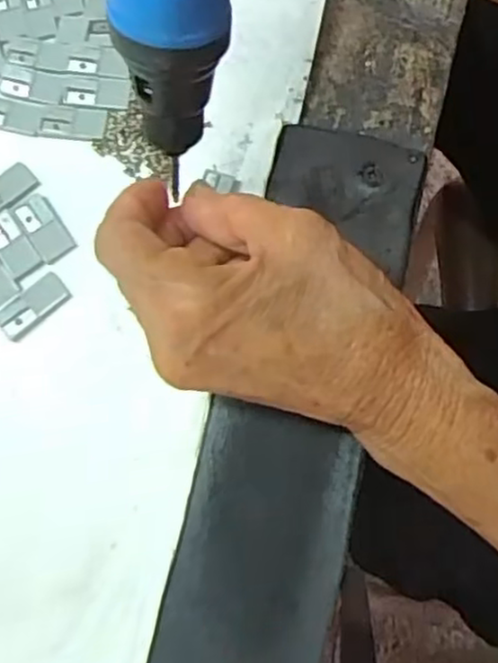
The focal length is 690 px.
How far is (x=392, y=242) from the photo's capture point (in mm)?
252

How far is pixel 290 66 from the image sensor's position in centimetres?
27.7

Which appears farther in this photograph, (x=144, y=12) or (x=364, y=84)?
(x=364, y=84)

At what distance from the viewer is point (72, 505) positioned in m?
0.27

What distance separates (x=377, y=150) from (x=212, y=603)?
17.2cm

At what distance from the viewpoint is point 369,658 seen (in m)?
0.47

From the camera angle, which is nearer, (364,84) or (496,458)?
(496,458)

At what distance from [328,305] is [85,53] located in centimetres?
17.2

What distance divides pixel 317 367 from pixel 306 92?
0.449 feet

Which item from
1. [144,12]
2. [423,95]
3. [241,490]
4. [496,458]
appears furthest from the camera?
[423,95]

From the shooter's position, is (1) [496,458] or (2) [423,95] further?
(2) [423,95]

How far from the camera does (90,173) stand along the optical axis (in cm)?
28.8

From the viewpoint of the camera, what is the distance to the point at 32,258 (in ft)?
0.93

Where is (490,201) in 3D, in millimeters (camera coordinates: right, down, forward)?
(163, -88, 437)

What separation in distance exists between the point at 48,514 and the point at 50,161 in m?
0.14

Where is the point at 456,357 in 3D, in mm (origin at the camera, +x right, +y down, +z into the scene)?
(64, 7, 205)

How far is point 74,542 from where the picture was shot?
26.8cm

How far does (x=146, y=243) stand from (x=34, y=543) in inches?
5.03

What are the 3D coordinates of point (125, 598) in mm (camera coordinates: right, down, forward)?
(-40, 89, 256)

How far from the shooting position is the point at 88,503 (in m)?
0.27

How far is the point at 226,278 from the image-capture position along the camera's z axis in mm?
196

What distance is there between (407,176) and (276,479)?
0.12 m

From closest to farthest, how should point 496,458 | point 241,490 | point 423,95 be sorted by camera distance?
point 496,458 < point 241,490 < point 423,95
